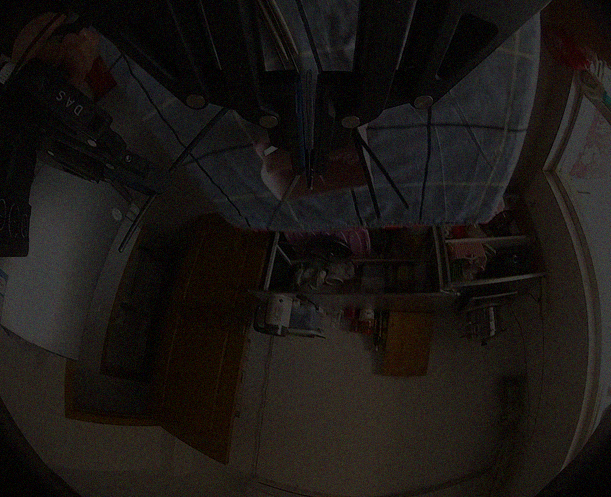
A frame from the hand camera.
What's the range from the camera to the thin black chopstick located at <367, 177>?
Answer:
About 1.0 ft
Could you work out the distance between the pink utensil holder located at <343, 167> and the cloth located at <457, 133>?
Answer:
About 0.8 ft
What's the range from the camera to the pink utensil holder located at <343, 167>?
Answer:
About 1.1 ft
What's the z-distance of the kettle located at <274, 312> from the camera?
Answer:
About 4.1 ft
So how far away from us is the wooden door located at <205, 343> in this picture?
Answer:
About 4.5 ft
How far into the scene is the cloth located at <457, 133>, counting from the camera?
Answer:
About 1.1 ft
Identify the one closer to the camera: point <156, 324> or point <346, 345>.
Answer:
Point <346, 345>
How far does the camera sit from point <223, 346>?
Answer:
About 4.3 ft
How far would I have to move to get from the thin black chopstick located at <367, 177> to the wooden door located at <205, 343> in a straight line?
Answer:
About 5.1 ft
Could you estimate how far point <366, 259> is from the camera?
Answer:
About 5.1 ft
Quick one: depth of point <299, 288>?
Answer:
About 5.3 ft
